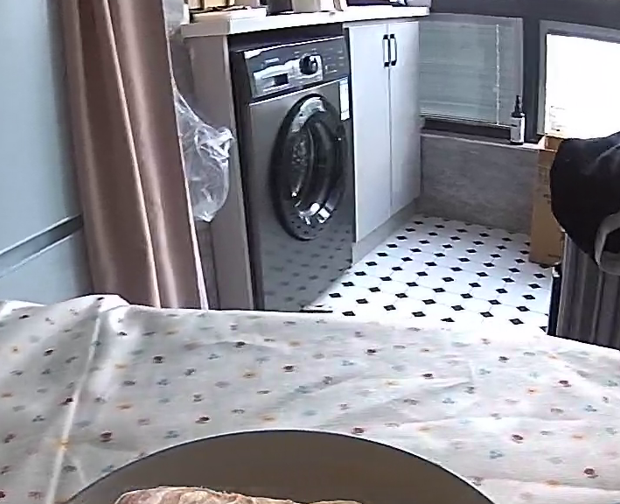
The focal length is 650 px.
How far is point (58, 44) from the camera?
112.4 centimetres

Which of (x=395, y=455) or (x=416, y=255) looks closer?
(x=395, y=455)

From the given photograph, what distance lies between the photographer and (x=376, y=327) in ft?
1.513

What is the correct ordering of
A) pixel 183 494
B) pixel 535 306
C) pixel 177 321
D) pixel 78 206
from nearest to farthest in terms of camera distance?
pixel 183 494 → pixel 177 321 → pixel 78 206 → pixel 535 306

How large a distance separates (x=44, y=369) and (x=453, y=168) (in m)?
2.507

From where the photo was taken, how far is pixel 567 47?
8.074 feet

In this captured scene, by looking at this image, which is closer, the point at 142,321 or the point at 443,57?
the point at 142,321

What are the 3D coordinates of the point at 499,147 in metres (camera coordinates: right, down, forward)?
(0.781, -0.446, 2.600)

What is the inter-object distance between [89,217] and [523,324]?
133.7 centimetres

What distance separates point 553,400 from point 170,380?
242 mm

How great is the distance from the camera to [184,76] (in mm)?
1551

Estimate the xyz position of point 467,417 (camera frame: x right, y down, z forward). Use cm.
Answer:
(9.2, 9.3, 36.0)

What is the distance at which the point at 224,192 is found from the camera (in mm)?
1596

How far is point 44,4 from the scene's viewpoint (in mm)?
1080

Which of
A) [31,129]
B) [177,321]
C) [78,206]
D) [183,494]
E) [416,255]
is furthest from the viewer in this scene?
[416,255]

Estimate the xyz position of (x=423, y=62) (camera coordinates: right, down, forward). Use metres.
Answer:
(0.505, -0.840, 2.766)

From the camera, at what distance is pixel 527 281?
2227 millimetres

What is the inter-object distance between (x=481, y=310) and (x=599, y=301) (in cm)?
95.1

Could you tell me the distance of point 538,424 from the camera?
35.2 cm

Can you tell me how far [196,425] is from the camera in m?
0.360

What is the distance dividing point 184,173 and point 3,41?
0.479 meters

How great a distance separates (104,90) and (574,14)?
1.994 meters
